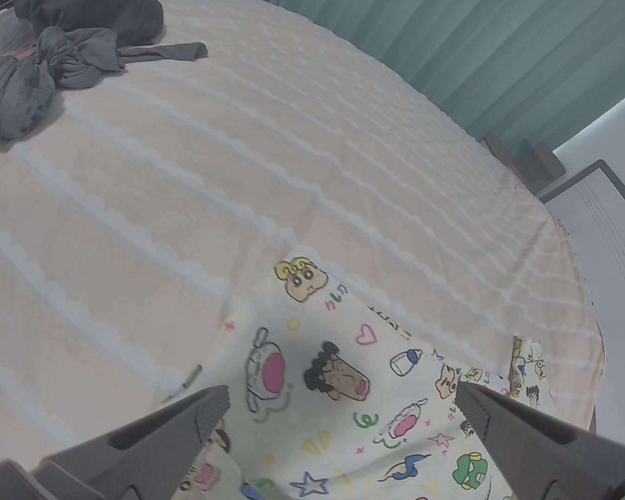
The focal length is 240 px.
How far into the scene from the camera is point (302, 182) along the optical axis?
0.939 ft

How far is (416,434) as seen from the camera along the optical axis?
0.581 ft

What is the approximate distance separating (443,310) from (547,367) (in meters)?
0.352

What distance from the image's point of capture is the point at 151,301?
0.538ft

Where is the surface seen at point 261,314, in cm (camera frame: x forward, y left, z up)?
(18.0, 4.0, -4.9)

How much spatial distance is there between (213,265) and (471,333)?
1.082 ft

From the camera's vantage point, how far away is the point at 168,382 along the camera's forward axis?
14.2cm

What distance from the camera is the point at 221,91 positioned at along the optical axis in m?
0.321

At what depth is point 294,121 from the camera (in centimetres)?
34.9

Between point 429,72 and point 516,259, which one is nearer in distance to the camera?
point 516,259

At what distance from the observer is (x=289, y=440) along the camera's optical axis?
145mm

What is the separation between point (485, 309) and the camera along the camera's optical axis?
320mm

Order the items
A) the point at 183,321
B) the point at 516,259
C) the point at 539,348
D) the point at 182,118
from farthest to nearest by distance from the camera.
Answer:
1. the point at 516,259
2. the point at 539,348
3. the point at 182,118
4. the point at 183,321

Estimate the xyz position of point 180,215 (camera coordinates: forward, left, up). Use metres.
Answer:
(0.207, 0.120, 0.032)

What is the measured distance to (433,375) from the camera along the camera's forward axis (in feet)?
0.706

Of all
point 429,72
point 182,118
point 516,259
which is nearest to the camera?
point 182,118

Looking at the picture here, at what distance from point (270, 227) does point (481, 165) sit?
2.760 ft

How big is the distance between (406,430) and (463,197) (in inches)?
19.78

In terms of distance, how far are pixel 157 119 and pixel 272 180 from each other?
6.46 inches

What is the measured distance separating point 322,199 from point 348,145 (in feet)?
0.485

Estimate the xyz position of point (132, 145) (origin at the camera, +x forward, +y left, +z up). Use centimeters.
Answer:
(22.0, 19.4, 11.3)

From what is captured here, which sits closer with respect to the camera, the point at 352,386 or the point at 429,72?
the point at 352,386

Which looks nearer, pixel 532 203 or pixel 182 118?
pixel 182 118
